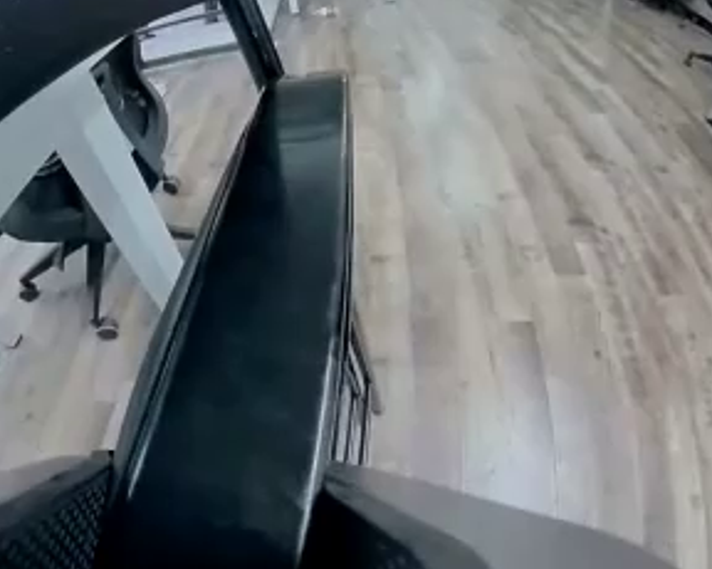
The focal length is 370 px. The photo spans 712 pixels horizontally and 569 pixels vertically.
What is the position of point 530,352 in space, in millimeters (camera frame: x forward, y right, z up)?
(901, 405, -152)

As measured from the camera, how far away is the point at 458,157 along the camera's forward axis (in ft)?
4.316

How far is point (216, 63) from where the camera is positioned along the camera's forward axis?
1.942 meters

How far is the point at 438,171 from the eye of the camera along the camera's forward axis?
126.4cm

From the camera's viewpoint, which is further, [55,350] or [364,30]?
[364,30]

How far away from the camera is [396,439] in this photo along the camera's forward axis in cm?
77.5

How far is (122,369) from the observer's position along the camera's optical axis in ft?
2.691

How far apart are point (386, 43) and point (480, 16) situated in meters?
0.821

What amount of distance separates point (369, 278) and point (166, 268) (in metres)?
0.625

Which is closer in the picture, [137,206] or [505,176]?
[137,206]

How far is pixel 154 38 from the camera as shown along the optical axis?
2.200m

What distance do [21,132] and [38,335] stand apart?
3.373 feet

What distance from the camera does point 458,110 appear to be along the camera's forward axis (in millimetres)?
1502

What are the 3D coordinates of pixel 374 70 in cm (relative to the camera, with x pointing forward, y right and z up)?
(173.7, 14.7, 101.6)

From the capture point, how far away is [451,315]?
949 mm

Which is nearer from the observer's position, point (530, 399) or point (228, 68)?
point (530, 399)

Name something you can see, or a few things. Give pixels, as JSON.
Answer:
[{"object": "broad black seat panel", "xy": [275, 256]}]

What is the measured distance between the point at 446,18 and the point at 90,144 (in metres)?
2.613
